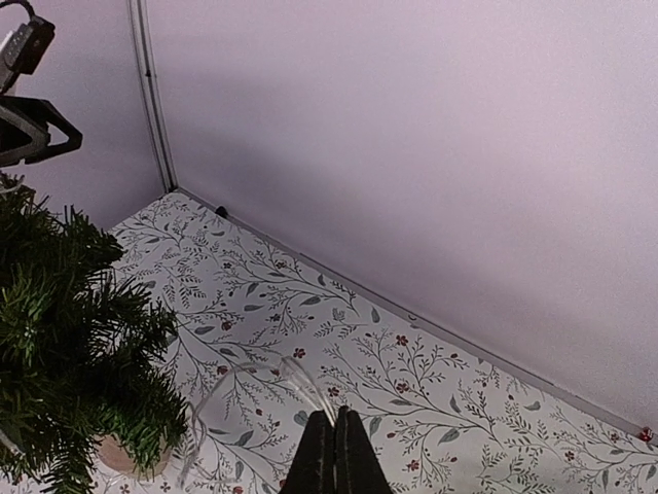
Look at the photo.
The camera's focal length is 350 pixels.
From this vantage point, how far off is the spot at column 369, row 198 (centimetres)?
Around 47.1 cm

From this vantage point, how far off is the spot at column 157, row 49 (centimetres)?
Around 56.8 cm

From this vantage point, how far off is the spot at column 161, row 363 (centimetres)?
Around 43.4 cm

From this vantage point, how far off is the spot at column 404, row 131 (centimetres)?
Around 38.3 cm

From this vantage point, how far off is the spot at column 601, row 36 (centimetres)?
Around 20.2 cm

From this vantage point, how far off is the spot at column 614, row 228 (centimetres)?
Around 28.3 cm

